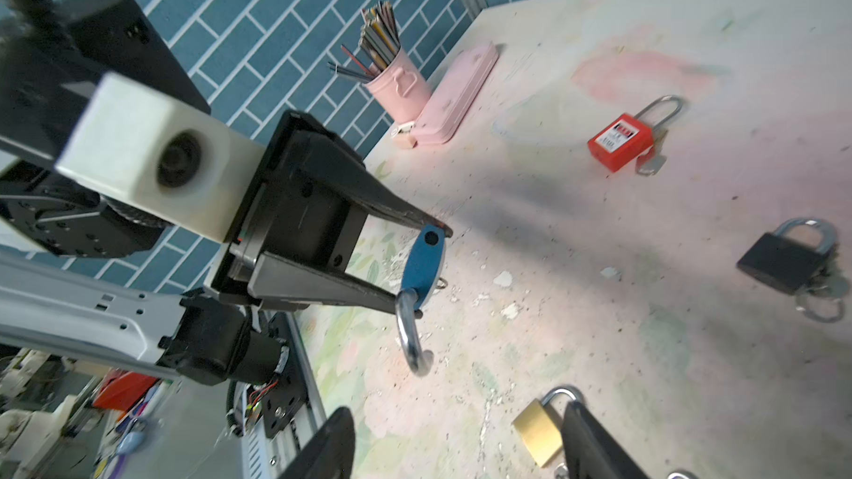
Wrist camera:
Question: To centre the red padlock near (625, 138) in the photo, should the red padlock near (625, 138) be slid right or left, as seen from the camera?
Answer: Left

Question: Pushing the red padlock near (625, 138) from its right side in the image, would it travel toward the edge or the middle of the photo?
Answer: The middle

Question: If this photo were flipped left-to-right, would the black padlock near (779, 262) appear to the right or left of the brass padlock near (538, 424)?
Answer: Left

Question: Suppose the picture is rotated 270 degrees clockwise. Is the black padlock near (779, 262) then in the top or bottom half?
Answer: Top

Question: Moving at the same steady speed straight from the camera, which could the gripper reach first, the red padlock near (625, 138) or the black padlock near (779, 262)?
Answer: The black padlock

